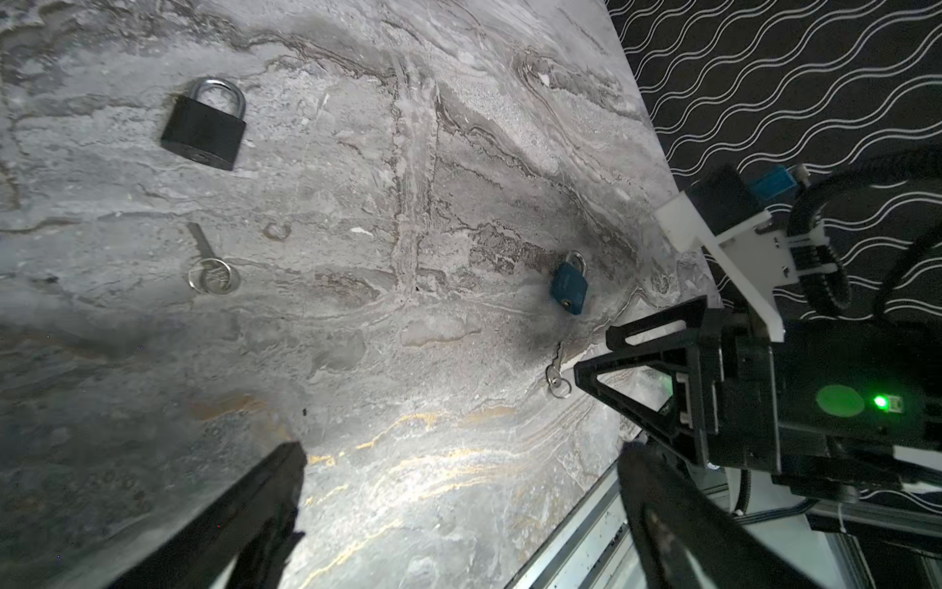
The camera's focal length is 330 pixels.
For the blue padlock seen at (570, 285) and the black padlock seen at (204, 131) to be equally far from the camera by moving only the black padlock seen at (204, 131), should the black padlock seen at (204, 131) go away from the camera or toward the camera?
Away from the camera.
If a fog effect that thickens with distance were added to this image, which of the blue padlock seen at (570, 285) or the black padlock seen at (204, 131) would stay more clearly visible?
The black padlock.
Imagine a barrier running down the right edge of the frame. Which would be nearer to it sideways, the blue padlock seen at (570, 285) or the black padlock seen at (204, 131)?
The blue padlock.
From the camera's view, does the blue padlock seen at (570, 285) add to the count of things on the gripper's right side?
Yes.
